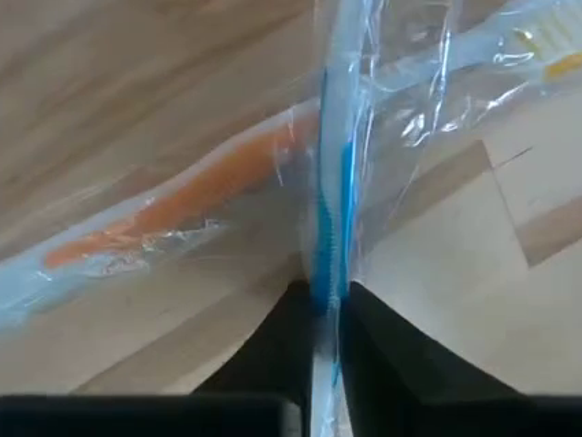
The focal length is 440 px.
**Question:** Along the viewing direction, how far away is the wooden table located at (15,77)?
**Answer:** Its depth is about 2.9 inches.

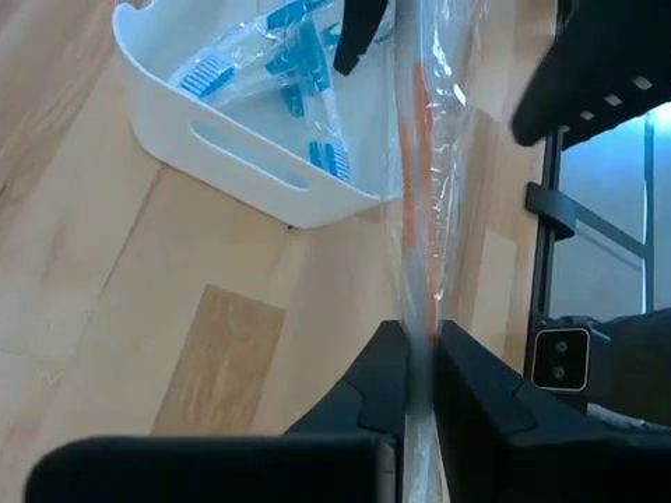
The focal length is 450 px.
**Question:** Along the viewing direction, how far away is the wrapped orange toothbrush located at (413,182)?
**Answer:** Its depth is about 4.1 inches.

